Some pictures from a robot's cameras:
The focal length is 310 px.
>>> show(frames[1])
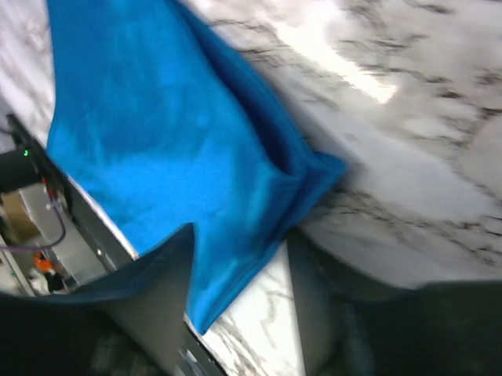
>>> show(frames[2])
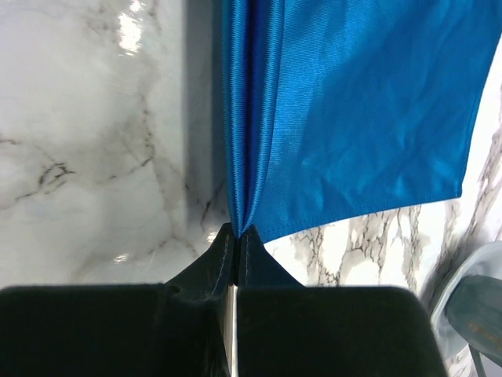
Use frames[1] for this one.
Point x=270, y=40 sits 0.115 meters from the camera.
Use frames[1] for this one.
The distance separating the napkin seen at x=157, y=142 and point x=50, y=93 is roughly 0.215 meters.
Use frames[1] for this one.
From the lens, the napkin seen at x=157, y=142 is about 0.192 meters away.
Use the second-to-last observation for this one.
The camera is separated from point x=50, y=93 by 0.323 meters.
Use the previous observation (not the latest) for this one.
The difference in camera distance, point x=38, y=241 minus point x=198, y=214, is 2.144 meters.
